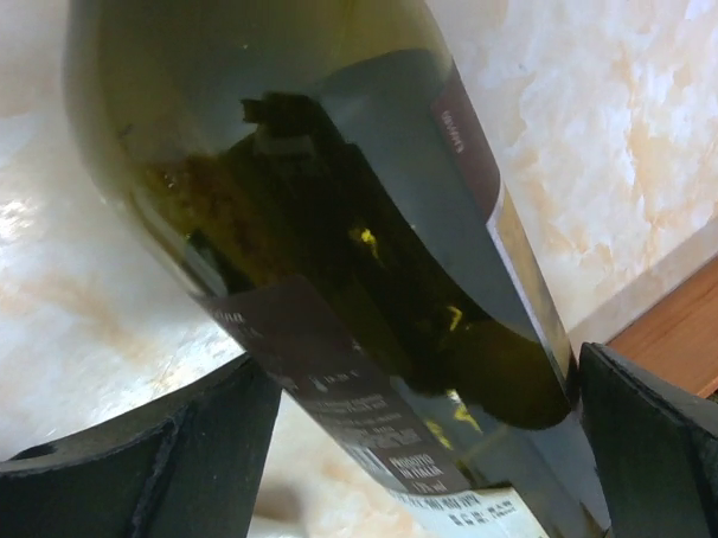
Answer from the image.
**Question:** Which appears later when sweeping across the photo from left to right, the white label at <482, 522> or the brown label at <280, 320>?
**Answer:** the white label

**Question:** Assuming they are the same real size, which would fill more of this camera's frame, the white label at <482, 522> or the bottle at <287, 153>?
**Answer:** the bottle

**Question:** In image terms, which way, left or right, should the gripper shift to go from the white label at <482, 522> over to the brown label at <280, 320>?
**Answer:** left

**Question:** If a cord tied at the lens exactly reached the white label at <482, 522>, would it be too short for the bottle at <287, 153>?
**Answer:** no

